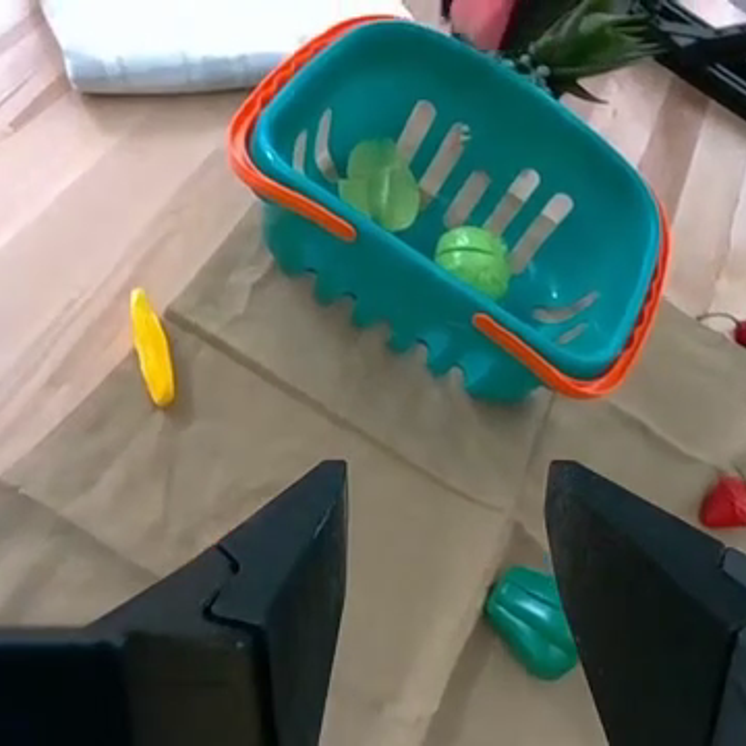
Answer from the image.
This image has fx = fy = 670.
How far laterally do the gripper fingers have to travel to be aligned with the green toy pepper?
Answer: 5.3 cm to the right
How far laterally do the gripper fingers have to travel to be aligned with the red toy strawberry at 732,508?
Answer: 19.5 cm to the right
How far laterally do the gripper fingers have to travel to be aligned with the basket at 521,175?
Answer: 6.7 cm to the right
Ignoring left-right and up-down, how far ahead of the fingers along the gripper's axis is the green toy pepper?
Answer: 17.8 cm
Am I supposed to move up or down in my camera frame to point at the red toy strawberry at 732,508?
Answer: down
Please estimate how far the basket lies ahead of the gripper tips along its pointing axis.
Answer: 35.0 cm
